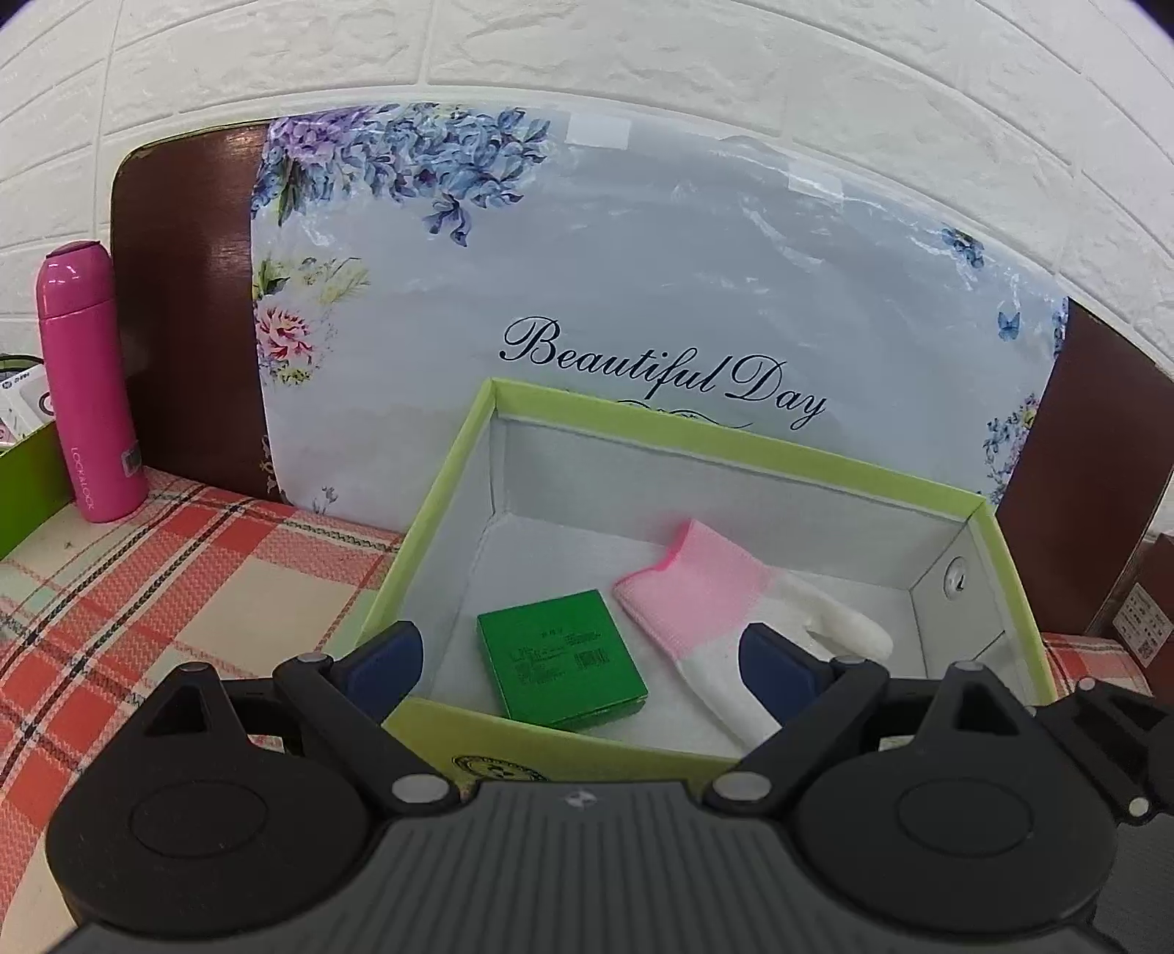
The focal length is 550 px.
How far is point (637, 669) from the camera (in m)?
0.248
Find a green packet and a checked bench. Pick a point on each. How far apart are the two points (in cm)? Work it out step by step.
Green packet: at (560, 658), depth ≈ 23.1 cm
Checked bench: at (147, 587), depth ≈ 24.4 cm
Offset in the image plane ≈ 24.6 cm
Depth offset = 24.4 − 23.1 = 1.3 cm
Straight-line distance = √(offset in the image plane² + depth offset²) = √(24.6² + 1.3²) = 24.6 cm
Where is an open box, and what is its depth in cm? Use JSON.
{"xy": [715, 444], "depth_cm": 27.2}
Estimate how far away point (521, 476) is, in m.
0.299
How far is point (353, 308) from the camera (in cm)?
26.7
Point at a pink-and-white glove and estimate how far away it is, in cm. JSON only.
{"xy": [723, 613], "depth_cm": 27.1}
